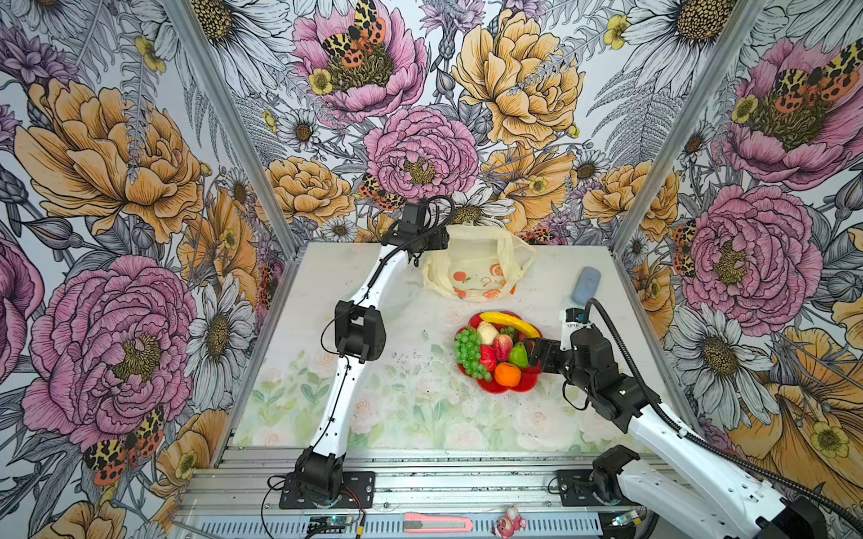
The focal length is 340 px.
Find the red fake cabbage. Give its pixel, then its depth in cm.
(488, 358), 89.4 cm
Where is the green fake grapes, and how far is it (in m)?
(468, 342), 0.890 m
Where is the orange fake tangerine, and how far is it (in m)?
(506, 373), 0.876 m
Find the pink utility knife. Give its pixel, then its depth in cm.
(414, 522), 70.8 cm
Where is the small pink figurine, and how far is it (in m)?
(511, 522), 0.693 m
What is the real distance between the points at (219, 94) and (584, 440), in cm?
122.7
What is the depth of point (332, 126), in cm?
93.7
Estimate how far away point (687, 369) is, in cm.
93.7
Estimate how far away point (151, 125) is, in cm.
66.6
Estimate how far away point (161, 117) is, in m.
0.69
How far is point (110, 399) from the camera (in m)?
0.58
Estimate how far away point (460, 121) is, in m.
0.93
